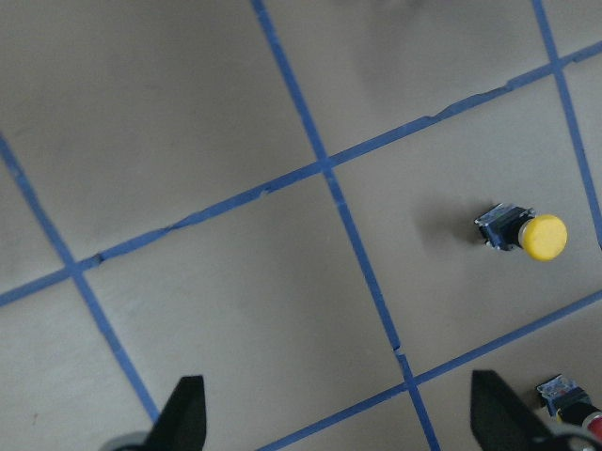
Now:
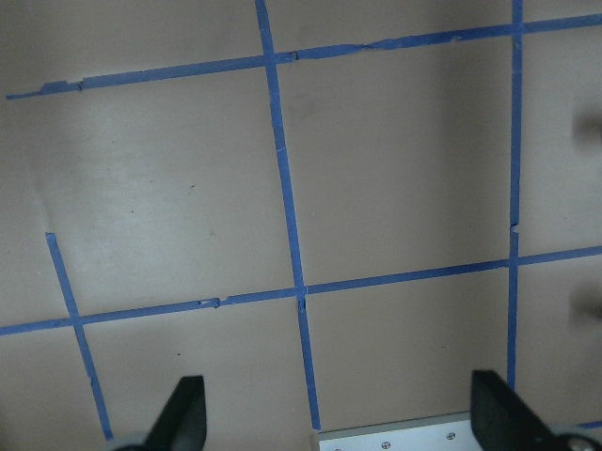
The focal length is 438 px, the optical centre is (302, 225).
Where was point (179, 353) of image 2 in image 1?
out of view
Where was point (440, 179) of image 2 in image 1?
[301, 329]
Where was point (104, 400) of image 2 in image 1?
out of view
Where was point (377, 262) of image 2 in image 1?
[265, 429]
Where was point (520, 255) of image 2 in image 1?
[415, 374]
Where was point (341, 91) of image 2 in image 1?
[163, 277]
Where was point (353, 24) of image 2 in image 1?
[151, 210]
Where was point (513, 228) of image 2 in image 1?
[397, 351]
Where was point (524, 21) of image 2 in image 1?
[329, 154]
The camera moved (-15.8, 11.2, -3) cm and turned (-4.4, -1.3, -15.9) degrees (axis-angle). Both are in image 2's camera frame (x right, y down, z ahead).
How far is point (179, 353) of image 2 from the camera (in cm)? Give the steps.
Same point in image 1: out of view, so can't triangulate
Depth by eye ~ 49.6 cm
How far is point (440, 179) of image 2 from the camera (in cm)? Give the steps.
Same point in image 1: (301, 329)
Lens distortion: small
With the camera's turn undone = (301, 329) rotated by (4.4, 1.3, 15.9) degrees = (287, 292)
Shift in x = 287 - 440 = -153 px
Pixels from centre = 287 - 302 = -15 px
Depth = (focal length * move right - pixels from centre * move ahead) / shift = (438 * (-15.8) - (-15) * (-3)) / (-153) = (-6920.4 - 45) / (-153) = -6965.4 / (-153) = 45.5 cm
